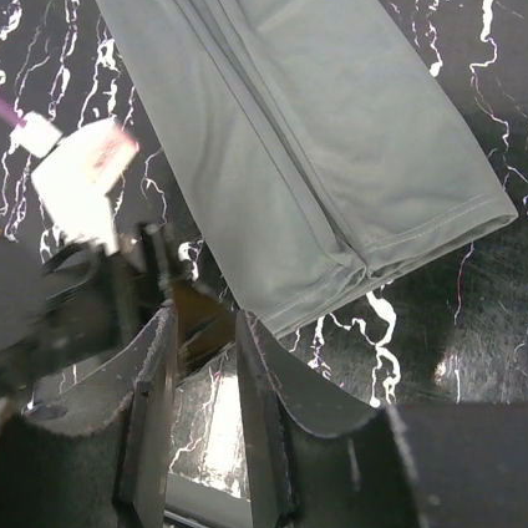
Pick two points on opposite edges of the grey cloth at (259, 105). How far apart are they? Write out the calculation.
Actual span ≈ 22.4 cm
Edge pixels: (166, 152), (401, 35)
Apparent span = √((401 − 166)² + (152 − 35)²) = 263 px
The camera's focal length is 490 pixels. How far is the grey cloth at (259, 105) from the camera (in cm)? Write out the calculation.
Depth = focal length × actual span / apparent span = 490 × 22.4 / 263 = 41.7 cm
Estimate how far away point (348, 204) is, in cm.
39.1
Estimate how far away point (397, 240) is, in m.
0.356
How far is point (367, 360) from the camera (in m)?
0.372
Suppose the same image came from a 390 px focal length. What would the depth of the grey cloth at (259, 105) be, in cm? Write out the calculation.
Depth = focal length × actual span / apparent span = 390 × 22.4 / 263 = 33.2 cm
